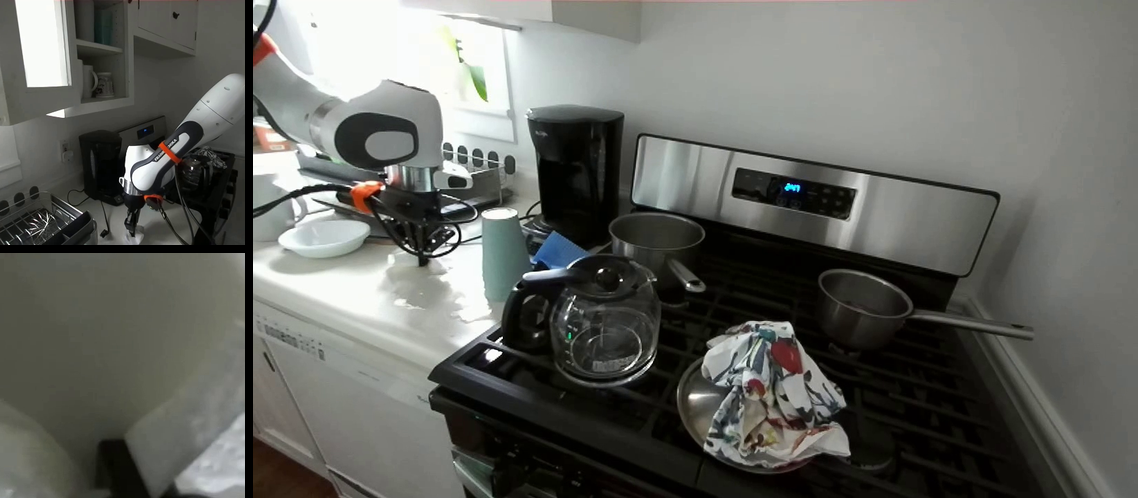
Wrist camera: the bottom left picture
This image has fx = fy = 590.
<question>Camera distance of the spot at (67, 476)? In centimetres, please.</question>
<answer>16.0 cm</answer>
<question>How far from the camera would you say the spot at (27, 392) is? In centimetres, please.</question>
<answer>15.4 cm</answer>
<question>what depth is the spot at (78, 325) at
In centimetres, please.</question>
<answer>15.3 cm</answer>
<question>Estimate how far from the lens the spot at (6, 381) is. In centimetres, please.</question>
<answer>15.1 cm</answer>
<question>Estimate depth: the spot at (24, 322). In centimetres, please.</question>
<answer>14.8 cm</answer>
